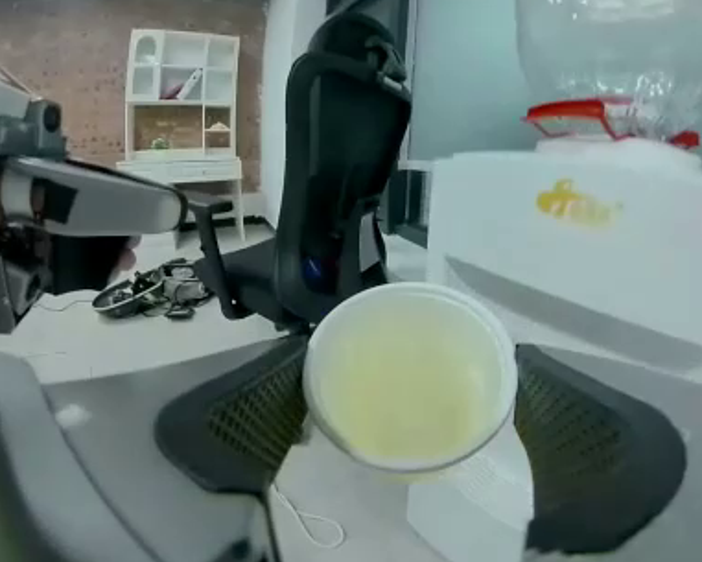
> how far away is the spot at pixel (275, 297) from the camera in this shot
68.4 centimeters
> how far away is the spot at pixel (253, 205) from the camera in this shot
276.2 centimeters
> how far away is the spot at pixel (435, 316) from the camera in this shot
10.0 centimeters
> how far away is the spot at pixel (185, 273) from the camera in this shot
165.7 centimeters
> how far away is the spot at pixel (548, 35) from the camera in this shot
14.7 centimeters
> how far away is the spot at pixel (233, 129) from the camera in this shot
230.9 centimeters
